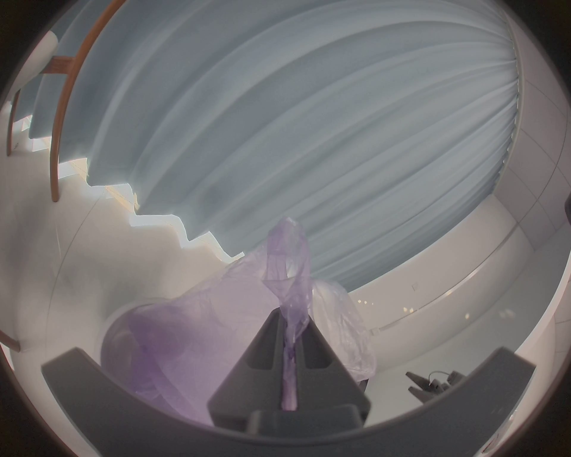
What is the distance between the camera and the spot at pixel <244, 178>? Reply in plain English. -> The spot at pixel <244, 178> sits about 45 cm away.
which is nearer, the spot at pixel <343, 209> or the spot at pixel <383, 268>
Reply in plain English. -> Should be the spot at pixel <343, 209>.
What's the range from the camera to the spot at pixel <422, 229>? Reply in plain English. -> I'd say 99 cm.
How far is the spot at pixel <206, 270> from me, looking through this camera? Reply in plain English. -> The camera is 60 cm from the spot at pixel <206, 270>.
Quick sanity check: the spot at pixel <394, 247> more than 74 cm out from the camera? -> Yes.
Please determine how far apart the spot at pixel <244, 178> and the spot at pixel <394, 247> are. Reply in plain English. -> Around 123 cm, point to point.
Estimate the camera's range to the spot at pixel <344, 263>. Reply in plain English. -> I'd estimate 106 cm.
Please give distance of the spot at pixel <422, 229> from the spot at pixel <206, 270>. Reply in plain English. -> Straight line: 150 cm.
